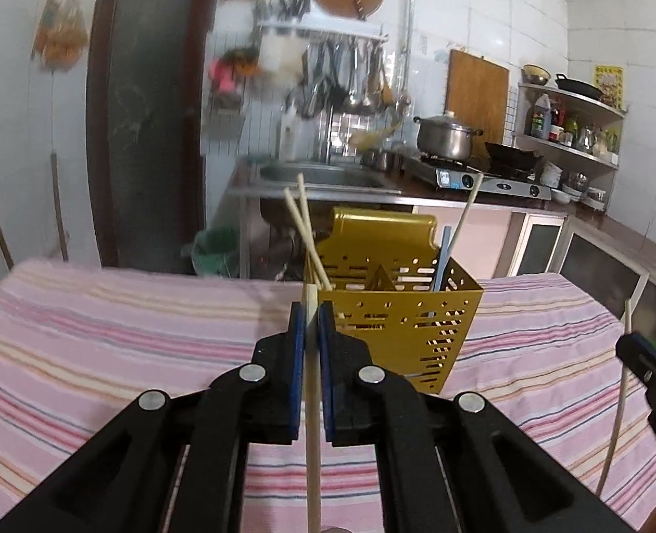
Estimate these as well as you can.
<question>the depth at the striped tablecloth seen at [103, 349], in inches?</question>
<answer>11.0 in.</answer>
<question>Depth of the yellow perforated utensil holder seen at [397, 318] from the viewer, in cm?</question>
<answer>I'd estimate 25.4 cm.</answer>
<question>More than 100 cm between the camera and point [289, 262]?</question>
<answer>yes</answer>
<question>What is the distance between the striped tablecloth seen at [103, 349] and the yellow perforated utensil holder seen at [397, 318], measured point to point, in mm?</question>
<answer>Around 304 mm, point to point.</answer>
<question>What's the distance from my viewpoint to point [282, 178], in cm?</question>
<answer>It's about 108.2 cm away.</answer>
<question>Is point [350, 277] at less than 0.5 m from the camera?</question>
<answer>yes</answer>
